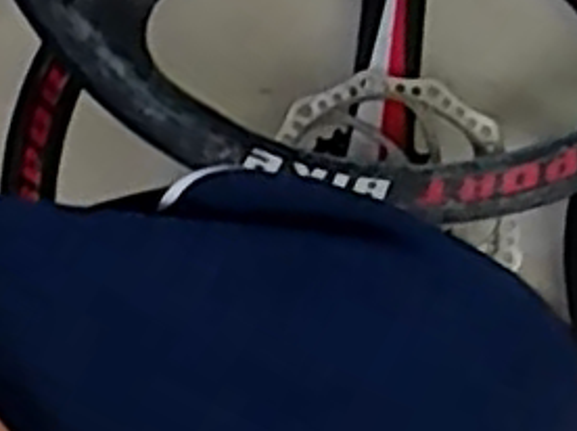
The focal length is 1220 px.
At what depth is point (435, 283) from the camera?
11.76 inches

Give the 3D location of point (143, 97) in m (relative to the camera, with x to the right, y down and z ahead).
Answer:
(-0.070, -0.058, 0.609)

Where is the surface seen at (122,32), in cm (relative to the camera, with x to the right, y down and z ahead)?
(-7.9, -8.8, 60.1)

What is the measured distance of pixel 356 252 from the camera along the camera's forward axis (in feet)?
1.012

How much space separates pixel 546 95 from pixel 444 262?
1.878ft

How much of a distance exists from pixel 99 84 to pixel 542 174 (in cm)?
22.9

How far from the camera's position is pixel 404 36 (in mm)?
747

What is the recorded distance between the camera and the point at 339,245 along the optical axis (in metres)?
0.311

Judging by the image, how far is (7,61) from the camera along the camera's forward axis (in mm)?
940

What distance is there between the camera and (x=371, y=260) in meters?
0.305

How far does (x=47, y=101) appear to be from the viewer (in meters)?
0.711

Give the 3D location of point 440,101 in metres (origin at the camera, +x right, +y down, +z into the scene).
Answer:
(0.085, -0.064, 0.685)

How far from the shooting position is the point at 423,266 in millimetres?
303

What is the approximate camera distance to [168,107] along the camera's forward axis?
24.04 inches
